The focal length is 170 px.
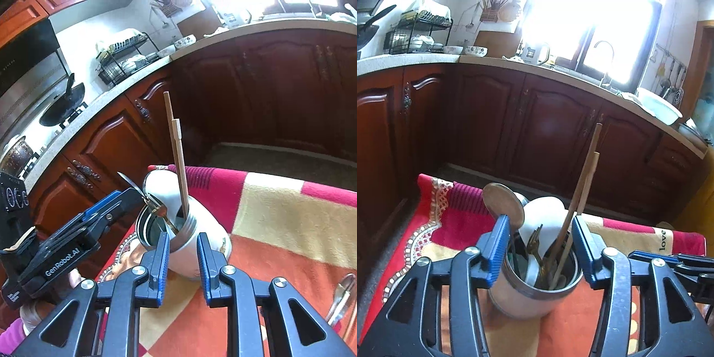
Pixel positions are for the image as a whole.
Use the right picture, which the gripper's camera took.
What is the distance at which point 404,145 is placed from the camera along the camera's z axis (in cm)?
56.8

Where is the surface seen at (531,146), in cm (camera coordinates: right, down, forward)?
(-2.1, -17.7, 94.6)

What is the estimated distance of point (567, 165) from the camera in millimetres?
979

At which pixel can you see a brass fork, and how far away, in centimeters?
(535, 241), 15.6 centimeters

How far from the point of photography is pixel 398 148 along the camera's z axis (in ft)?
1.761

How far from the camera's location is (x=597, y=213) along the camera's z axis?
44.92 inches

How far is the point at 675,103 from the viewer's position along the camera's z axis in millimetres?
924

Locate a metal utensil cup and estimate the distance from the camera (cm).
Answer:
(520, 296), 12.6 cm

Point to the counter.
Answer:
[404,60]

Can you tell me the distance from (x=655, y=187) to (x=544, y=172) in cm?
77.4

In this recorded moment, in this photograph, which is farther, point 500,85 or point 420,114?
point 500,85

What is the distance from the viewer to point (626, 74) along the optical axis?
1097 mm

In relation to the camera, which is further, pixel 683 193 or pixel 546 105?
pixel 683 193

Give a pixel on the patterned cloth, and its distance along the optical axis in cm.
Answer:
[454,225], 26.5 cm

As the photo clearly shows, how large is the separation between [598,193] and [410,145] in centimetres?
111.9

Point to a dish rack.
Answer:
(418, 36)

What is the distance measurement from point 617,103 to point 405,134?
1009 mm

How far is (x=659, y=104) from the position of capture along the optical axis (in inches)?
29.30

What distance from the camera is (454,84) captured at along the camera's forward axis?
76.6 centimetres

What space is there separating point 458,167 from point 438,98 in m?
0.519

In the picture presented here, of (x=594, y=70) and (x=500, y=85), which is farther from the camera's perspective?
(x=594, y=70)

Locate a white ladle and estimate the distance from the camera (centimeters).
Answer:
[544, 216], 15.6 centimeters

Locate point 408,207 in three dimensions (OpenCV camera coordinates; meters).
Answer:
(-0.664, 0.145, 0.690)
